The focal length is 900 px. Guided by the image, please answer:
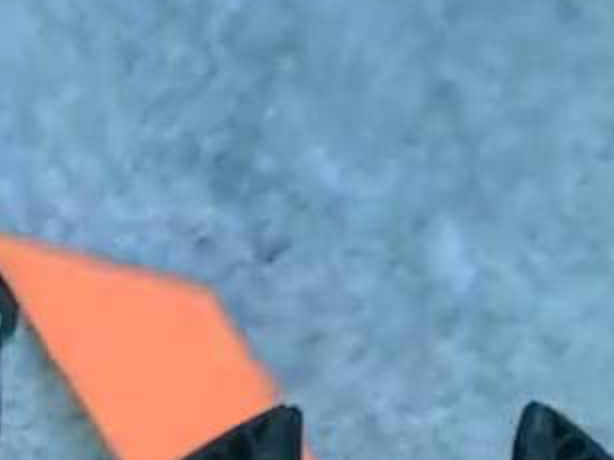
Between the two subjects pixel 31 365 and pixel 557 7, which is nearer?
pixel 557 7

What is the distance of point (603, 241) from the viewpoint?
5.31 inches

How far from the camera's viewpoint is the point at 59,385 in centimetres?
15.1

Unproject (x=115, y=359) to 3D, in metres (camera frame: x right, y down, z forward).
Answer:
(-0.029, 0.020, 0.139)

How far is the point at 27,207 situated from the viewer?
0.144 m

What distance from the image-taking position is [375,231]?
5.46 inches

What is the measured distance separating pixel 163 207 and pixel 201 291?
0.014 meters

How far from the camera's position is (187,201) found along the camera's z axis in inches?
5.57

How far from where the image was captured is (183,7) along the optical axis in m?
0.136

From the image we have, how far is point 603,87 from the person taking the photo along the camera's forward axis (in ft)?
0.430

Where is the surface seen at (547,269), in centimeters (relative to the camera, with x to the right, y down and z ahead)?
(3.7, 0.6, 13.7)

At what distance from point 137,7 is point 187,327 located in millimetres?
48

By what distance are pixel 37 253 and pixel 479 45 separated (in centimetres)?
7.2

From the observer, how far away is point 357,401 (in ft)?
0.474

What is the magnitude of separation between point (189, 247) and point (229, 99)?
2.4cm
